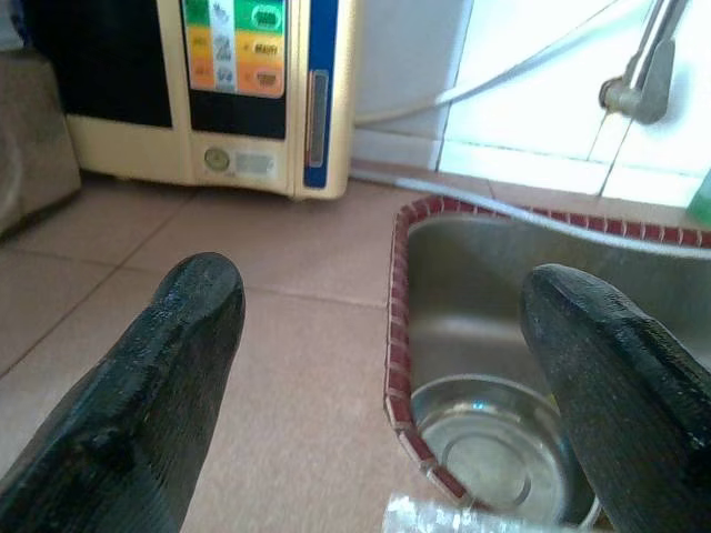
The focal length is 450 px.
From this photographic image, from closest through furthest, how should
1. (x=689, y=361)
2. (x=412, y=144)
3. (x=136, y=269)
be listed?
(x=689, y=361) < (x=136, y=269) < (x=412, y=144)

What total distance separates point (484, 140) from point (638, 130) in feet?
0.538

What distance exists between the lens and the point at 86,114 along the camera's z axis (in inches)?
13.21

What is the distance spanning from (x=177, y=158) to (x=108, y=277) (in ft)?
0.367

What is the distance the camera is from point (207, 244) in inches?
13.10

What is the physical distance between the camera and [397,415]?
0.730 ft

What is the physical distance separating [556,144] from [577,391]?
0.480 metres

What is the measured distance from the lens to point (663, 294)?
0.477m

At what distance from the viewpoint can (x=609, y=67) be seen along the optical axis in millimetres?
451

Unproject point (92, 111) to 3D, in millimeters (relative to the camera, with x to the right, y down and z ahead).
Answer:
(-200, -115, 334)

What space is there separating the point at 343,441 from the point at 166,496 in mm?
154

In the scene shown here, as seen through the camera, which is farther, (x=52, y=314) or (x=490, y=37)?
(x=490, y=37)

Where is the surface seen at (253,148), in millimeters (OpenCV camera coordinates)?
(-82, -90, 345)

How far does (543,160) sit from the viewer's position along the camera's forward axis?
0.506m

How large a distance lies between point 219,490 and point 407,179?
34.7cm

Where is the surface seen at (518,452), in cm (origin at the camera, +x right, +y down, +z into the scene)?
(13.7, 16.3, 38.6)

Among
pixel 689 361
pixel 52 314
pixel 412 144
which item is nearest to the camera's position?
pixel 689 361

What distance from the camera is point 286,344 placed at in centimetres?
25.8

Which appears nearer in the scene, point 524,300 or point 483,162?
point 524,300

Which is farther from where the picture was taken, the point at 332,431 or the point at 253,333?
the point at 253,333

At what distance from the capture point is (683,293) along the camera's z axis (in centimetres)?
47.3

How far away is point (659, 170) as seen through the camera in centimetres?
50.5

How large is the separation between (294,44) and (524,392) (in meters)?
0.355
